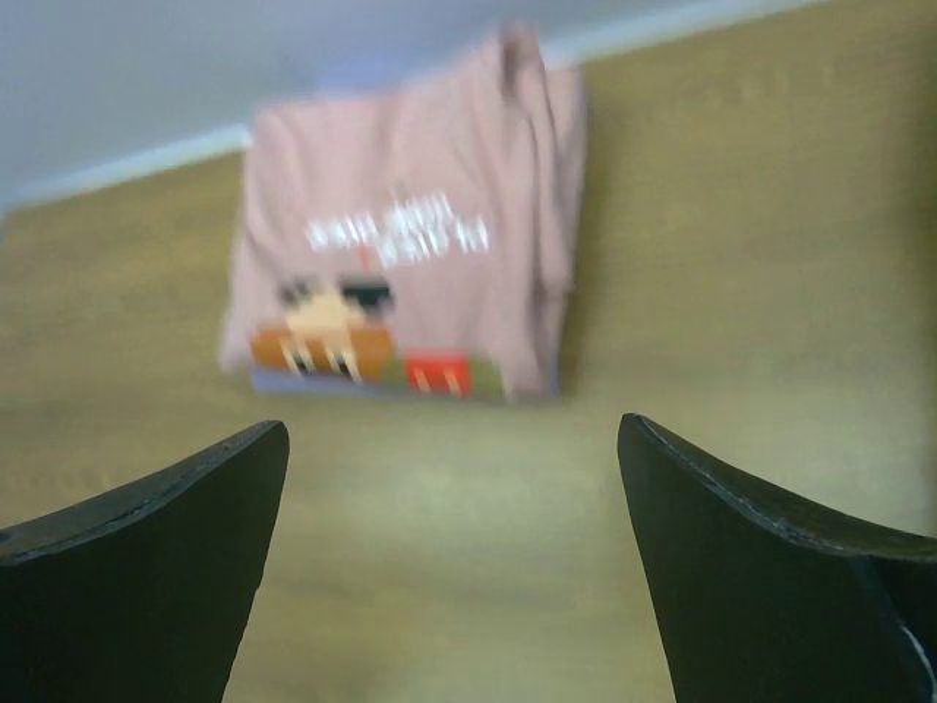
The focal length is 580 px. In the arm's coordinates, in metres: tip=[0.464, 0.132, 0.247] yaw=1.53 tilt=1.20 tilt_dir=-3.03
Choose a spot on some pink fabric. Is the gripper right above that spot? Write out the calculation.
Pink fabric: at (473, 150)
Where the gripper would land: (601, 484)
Offset right in the picture ≈ -0.049 m
Offset up in the picture ≈ 0.194 m
Picture right, in the arm's axes = (cos(yaw), sin(yaw)) = (cos(1.53), sin(1.53)) = (0.041, 0.999)
Picture up, in the arm's axes = (-sin(yaw), cos(yaw)) = (-0.999, 0.041)
Move = offset right × picture right + offset up × picture up = -0.049 × (0.041, 0.999) + 0.194 × (-0.999, 0.041) = (-0.196, -0.041) m
Goal = tip + move = (0.464, 0.132) + (-0.196, -0.041) = (0.268, 0.091) m
Distance to move = √((-0.196)² + (-0.041)²) = 0.200 m
Lined up (within 0.02 m)? 0.200 ≥ 0.02, so no
